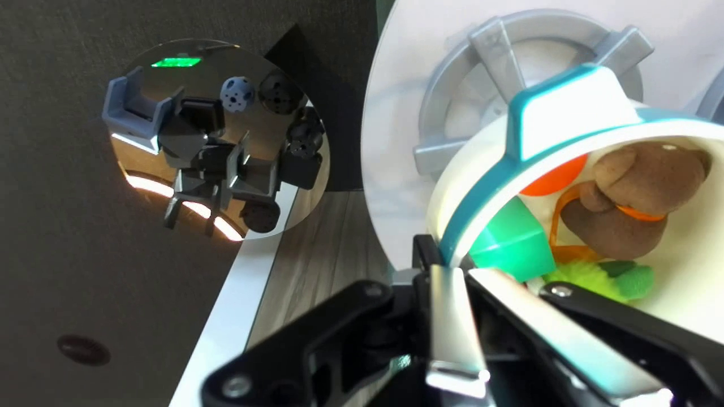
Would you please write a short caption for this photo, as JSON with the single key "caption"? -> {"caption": "A robot gripper at the rim of a white container holding colourful items, with a round mirror nearby"}
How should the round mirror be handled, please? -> Gently, by its edges, to avoid smudges
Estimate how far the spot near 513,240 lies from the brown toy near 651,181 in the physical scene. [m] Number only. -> 0.056
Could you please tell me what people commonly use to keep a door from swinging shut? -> A doorstop
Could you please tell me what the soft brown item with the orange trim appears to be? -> A plush toy
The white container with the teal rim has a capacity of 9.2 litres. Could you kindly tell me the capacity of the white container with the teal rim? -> 9.2 litres
